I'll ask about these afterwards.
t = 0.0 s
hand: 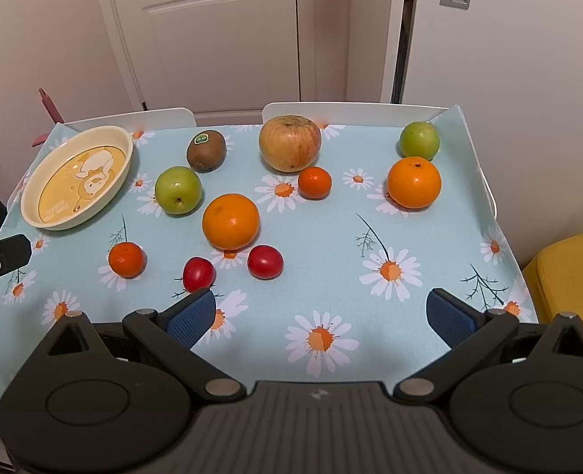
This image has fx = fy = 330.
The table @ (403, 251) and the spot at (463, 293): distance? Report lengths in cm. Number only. 7.8
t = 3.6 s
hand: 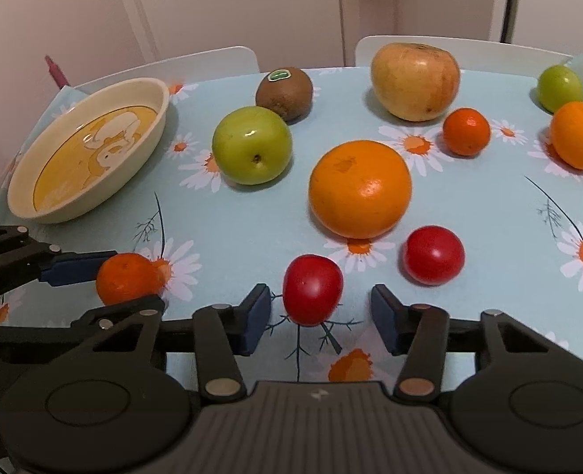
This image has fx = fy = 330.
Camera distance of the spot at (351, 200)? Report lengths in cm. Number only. 16.9
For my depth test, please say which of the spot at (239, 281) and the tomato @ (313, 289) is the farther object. spot at (239, 281)
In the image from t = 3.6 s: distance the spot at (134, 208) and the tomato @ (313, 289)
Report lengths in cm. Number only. 16.8
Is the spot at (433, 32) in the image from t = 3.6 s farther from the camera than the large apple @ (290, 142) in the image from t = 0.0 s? Yes
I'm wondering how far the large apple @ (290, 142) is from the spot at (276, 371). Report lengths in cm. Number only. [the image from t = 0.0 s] 23.8
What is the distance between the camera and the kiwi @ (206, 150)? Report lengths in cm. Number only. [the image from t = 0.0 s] 39.5
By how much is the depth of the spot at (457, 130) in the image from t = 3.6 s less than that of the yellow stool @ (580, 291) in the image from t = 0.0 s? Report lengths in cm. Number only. 38.0
